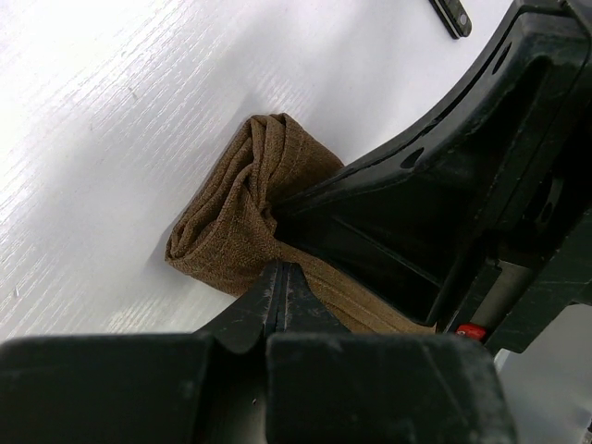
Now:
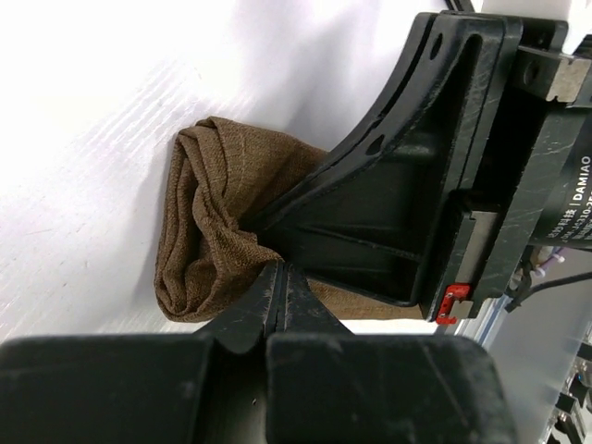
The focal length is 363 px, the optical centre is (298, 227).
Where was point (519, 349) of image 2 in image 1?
[538, 368]
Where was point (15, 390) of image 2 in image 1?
on the gripper
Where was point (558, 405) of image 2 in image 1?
[589, 428]
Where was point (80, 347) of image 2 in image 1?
on the gripper
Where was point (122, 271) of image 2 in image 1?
[56, 299]
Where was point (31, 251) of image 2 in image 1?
out of view
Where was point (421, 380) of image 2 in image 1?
on the gripper
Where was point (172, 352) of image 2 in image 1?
on the gripper
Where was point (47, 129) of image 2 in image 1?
out of view
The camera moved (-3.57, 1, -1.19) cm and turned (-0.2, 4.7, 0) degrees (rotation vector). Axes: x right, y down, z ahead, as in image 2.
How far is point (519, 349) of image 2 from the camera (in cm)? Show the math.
In image 1: (538, 368)
Lens distortion: small
With the camera's turn undone = (538, 368) rotated by (0.2, -4.7, 0) degrees = (497, 360)
Shift in x = 497 − 519 = -22 px
Pixels from centre = 497 − 298 = 199 px
Depth = (focal length × move right − pixels from centre × move ahead) / shift = (363 × (-3.57) − 199 × (-1.19)) / (-22) = (-1295.91 − (-236.81)) / (-22) = -1059.1 / (-22) = 48.1 cm
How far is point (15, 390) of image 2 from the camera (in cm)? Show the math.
In image 1: it moves with the camera, so can't triangulate
Estimated depth ≈ 3.1 cm
